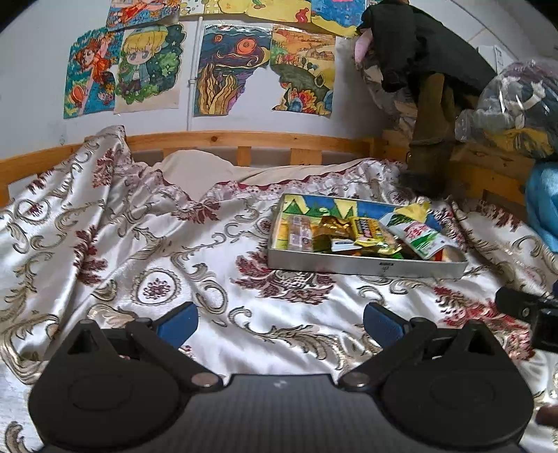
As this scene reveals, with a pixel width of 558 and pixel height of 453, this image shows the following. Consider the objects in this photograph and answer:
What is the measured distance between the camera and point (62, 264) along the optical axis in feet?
0.74

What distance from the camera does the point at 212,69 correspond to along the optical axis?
0.75 metres

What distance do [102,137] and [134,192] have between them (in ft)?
0.70

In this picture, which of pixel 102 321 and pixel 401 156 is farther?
pixel 401 156

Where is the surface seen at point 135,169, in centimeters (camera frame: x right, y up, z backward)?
(-40.3, 20.0, -61.5)

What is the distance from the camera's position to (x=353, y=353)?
0.766ft

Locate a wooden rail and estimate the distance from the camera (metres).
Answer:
(244, 139), 0.828 metres

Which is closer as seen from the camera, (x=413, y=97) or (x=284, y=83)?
(x=413, y=97)

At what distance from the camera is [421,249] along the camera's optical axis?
0.38m

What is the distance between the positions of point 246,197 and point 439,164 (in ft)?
1.76

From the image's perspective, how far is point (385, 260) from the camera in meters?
0.37

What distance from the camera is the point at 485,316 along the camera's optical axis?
10.45 inches

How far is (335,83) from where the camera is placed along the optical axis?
2.826 feet

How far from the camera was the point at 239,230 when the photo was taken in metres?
0.53

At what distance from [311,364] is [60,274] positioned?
28.7 centimetres

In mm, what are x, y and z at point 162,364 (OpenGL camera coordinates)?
(-33, -34, -61)

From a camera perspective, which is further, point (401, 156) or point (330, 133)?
point (330, 133)
